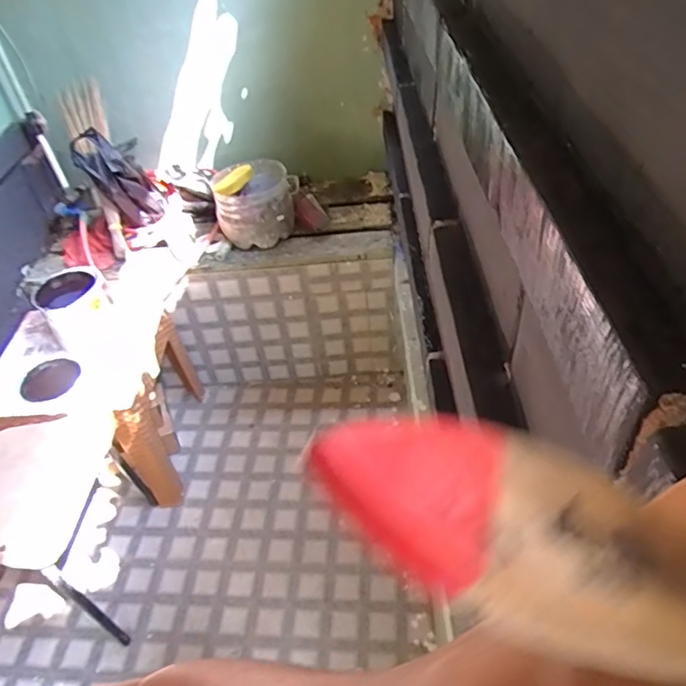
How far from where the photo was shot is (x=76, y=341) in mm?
1633

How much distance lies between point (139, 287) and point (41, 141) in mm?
505

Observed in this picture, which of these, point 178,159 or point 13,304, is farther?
point 178,159

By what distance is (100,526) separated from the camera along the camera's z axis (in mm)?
1724

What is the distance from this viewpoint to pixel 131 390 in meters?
1.504

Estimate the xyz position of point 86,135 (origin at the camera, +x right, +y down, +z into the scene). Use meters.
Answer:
(-0.743, -0.602, 1.656)

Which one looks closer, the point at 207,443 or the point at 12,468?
the point at 12,468

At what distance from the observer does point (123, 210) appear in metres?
1.778

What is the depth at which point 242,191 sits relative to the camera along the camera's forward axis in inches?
69.18

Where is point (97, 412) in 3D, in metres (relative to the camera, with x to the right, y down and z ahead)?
(-0.625, 0.177, 1.459)

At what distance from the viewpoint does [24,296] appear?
174.8 cm

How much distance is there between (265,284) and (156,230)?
1.264ft

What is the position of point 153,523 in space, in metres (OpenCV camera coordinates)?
(-0.577, 0.548, 1.739)

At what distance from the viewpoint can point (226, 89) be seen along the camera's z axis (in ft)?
5.634

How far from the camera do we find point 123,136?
6.222ft

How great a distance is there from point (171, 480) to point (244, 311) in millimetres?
587

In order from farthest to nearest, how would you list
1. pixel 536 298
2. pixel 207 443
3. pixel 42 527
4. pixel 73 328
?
pixel 207 443
pixel 73 328
pixel 42 527
pixel 536 298

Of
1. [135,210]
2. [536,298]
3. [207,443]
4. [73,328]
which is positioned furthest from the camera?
[207,443]

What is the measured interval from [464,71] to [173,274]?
138.7 cm

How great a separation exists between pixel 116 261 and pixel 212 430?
0.651 meters

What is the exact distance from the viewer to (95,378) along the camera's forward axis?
1.566 meters

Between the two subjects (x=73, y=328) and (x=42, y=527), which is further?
(x=73, y=328)

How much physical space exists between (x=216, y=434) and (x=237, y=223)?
725 mm
